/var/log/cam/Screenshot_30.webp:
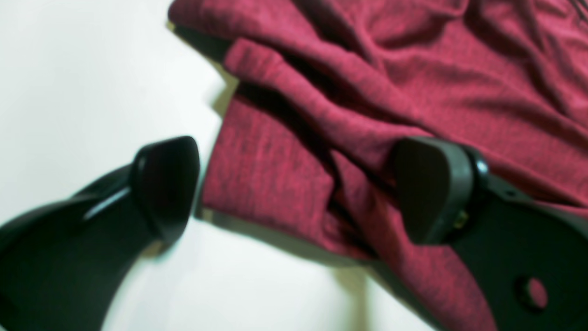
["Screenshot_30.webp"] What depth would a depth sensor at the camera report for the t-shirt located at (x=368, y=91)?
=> It's about 10.7 centimetres away.
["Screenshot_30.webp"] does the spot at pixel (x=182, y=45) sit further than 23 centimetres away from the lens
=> No
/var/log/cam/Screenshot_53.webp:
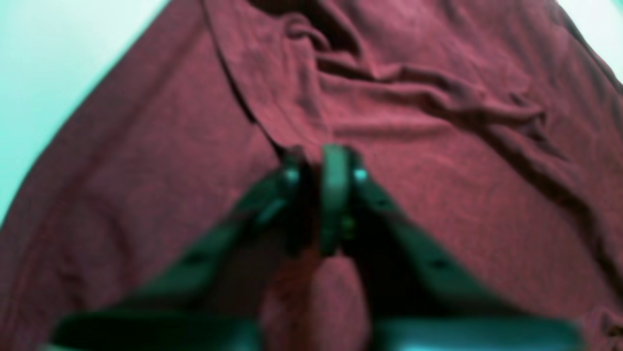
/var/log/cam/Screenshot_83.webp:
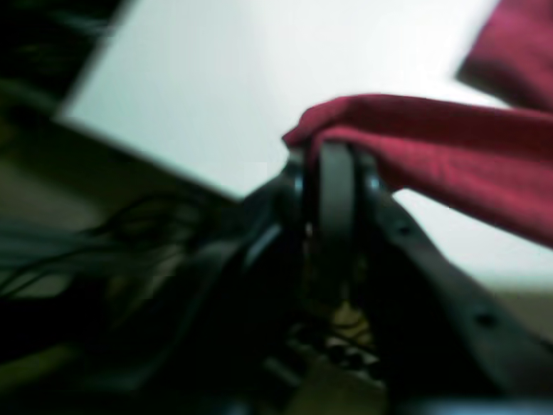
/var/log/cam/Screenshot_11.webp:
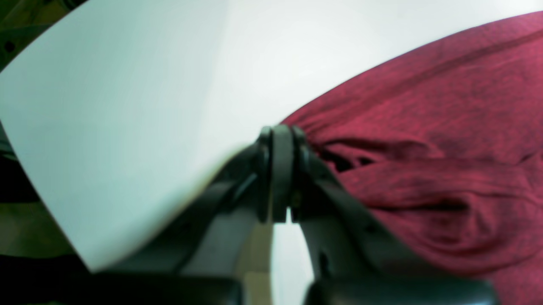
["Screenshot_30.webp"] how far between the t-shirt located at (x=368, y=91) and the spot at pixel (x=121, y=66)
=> Estimated: 11.9 centimetres.
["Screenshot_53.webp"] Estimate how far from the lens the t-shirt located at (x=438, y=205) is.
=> I'd estimate 16.1 centimetres.
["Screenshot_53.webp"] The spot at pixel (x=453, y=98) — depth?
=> It's 17.1 centimetres away.
